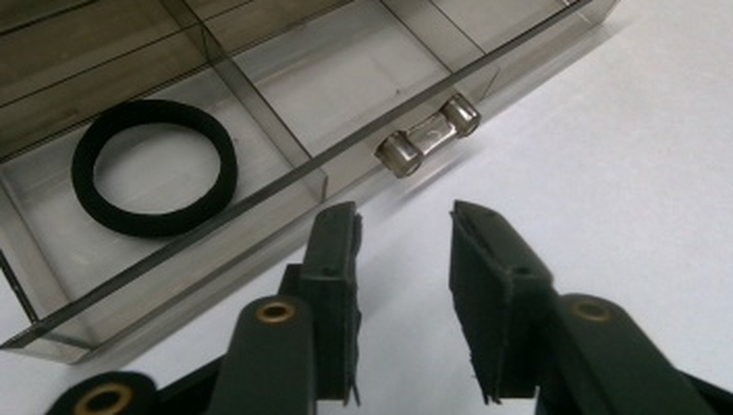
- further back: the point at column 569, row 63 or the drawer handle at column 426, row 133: point at column 569, row 63
